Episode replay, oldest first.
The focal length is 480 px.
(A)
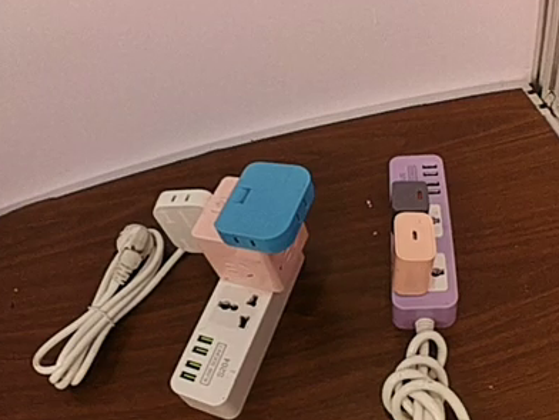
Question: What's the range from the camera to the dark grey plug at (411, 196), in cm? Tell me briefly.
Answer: Depth: 35.1cm.

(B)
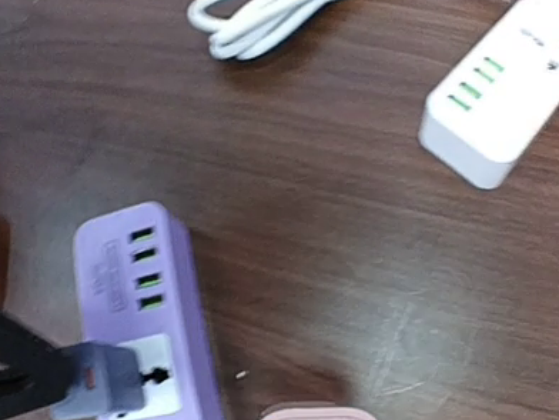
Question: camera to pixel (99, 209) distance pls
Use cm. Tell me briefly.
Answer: 25.7cm from the camera.

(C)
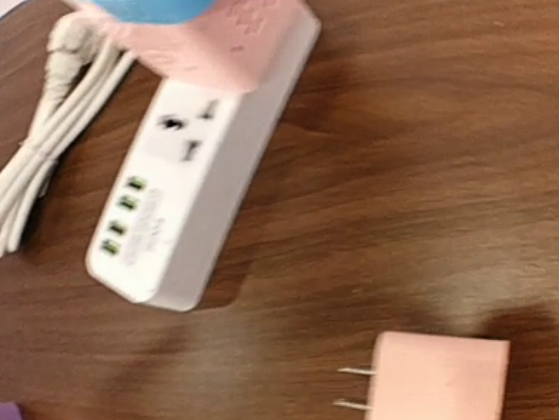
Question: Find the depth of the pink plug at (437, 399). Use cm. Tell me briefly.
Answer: Estimated at 13.6cm.

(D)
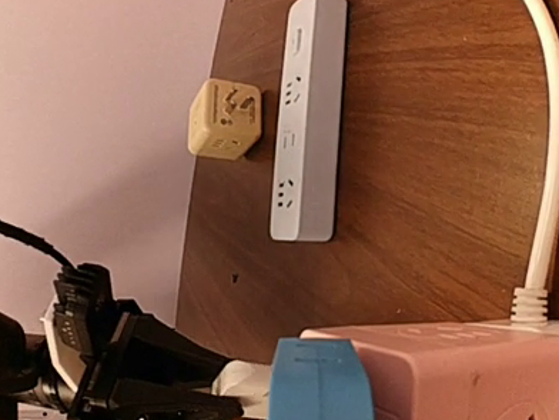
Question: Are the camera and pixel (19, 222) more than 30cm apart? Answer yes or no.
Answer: yes

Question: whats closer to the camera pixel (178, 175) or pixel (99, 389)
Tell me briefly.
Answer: Pixel (99, 389), by the look of it.

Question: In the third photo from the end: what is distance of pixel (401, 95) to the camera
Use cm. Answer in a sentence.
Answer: I'd say 25.2cm.

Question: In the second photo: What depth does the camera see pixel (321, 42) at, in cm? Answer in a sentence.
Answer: I'd estimate 27.2cm.

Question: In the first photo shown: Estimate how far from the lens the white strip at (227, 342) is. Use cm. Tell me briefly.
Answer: 34.4cm.

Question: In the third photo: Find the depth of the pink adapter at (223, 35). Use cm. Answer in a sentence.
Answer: I'd say 16.8cm.

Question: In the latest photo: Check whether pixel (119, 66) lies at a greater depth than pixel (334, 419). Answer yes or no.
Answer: yes

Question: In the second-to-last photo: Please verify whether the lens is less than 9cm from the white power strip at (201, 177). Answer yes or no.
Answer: no

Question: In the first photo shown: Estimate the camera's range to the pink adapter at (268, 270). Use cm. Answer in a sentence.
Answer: I'd say 34.0cm.

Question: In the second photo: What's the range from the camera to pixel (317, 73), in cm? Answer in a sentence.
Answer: Pixel (317, 73) sits about 26.4cm away.

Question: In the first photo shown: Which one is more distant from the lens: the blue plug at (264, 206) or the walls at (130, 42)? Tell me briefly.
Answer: Probably the walls.

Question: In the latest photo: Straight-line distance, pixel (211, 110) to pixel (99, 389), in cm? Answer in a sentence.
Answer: It comes to 25.4cm.

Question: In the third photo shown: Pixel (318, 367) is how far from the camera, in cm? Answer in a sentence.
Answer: That's 18.4cm.

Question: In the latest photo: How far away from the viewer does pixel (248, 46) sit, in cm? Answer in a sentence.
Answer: It's 50.9cm away.

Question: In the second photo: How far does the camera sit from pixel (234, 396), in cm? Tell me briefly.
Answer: Approximately 21.2cm.

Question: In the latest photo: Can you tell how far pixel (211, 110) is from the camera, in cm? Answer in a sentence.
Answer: I'd say 42.1cm.

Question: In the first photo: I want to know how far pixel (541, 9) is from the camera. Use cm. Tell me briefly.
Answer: 47.1cm from the camera.

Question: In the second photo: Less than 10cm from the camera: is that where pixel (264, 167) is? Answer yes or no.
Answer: no

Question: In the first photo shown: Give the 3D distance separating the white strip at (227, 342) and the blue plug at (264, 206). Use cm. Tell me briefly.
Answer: Estimated: 10.6cm.

